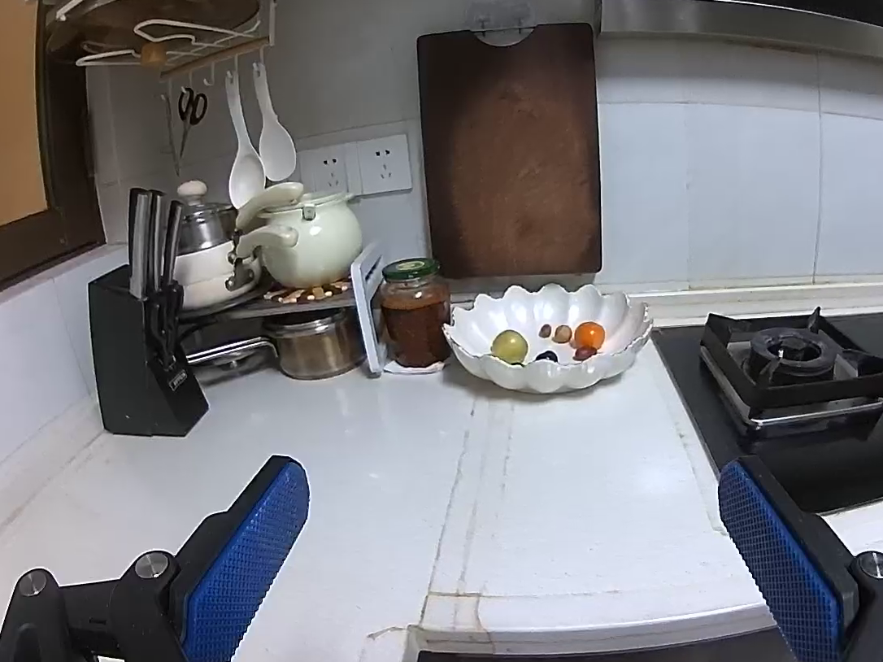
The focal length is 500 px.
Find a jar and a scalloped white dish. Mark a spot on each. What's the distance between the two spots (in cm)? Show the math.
Jar: at (417, 294), depth ≈ 67.5 cm
Scalloped white dish: at (624, 316), depth ≈ 72.1 cm
Offset in the image plane ≈ 29.6 cm
Depth offset = 72.1 − 67.5 = 4.6 cm
Straight-line distance = √(offset in the image plane² + depth offset²) = √(29.6² + 4.6²) = 30.0 cm
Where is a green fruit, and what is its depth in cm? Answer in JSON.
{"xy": [507, 338], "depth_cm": 66.7}
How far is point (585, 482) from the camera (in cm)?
45.5
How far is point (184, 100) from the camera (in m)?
0.623
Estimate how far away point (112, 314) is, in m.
0.484
